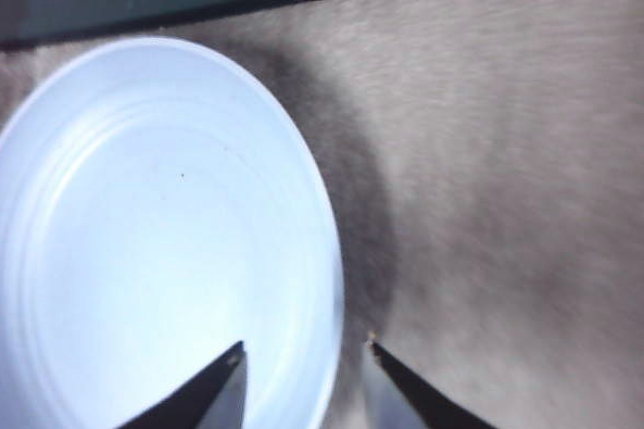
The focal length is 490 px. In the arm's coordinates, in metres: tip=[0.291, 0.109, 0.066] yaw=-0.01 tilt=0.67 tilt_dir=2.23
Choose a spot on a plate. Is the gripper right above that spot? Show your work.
Plate: pixel (149, 228)
Spot straight below the gripper: (377, 362)
Gap right in the picture ≈ -0.103 m
Gap up in the picture ≈ 0.055 m
Picture right, in the arm's axes = (cos(yaw), sin(yaw)) = (cos(-0.01), sin(-0.01)) = (1.000, -0.010)
Picture up, in the arm's axes = (-sin(yaw), cos(yaw)) = (0.010, 1.000)
Move = gap right × picture right + gap up × picture up = -0.103 × (1.000, -0.010) + 0.055 × (0.010, 1.000) = (-0.102, 0.056) m
Target = tip + move = (0.291, 0.109) + (-0.102, 0.056) = (0.189, 0.165) m
Distance to move = √((-0.102)² + 0.056²) = 0.116 m
Lined up (within 0.02 m)? 0.116 ≥ 0.02, so no
